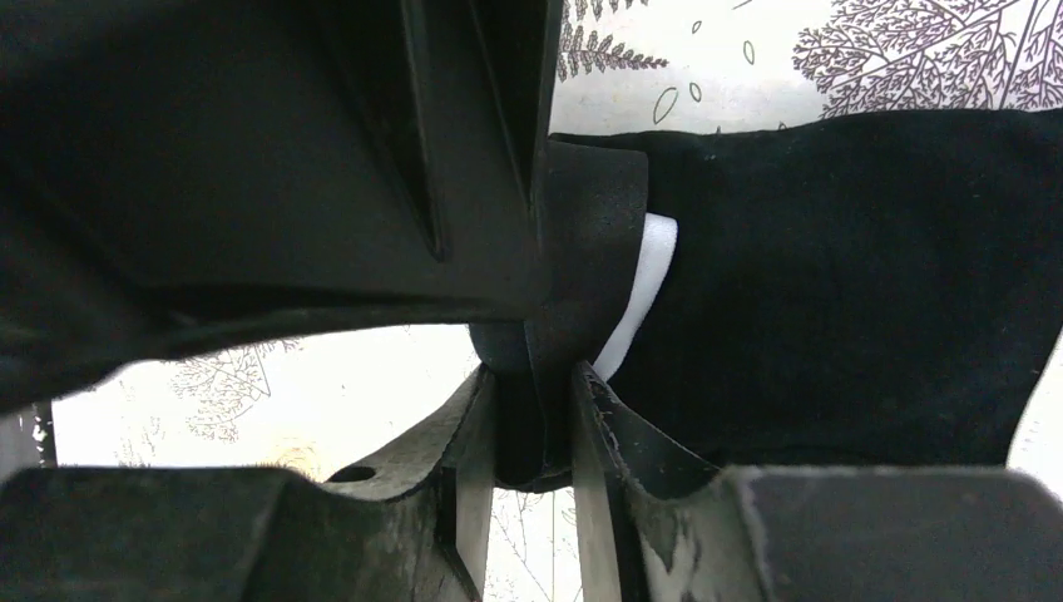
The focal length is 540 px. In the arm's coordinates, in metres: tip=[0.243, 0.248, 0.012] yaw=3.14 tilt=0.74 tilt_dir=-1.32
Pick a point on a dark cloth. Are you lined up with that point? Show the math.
Dark cloth: pixel (846, 335)
Spot straight below the gripper: (533, 373)
Offset right in the picture ≈ 0.078 m
Offset up in the picture ≈ 0.013 m
Picture right, in the arm's axes = (cos(yaw), sin(yaw)) = (cos(3.14), sin(3.14)) = (-1.000, 0.002)
Picture up, in the arm's axes = (-sin(yaw), cos(yaw)) = (-0.002, -1.000)
Move = offset right × picture right + offset up × picture up = 0.078 × (-1.000, 0.002) + 0.013 × (-0.002, -1.000) = (-0.078, -0.013) m
Goal = tip + move = (0.243, 0.248) + (-0.078, -0.013) = (0.165, 0.235) m
Length of the move = √((-0.078)² + (-0.013)²) = 0.079 m
Lined up (within 0.02 m)? 0.079 ≥ 0.02, so no
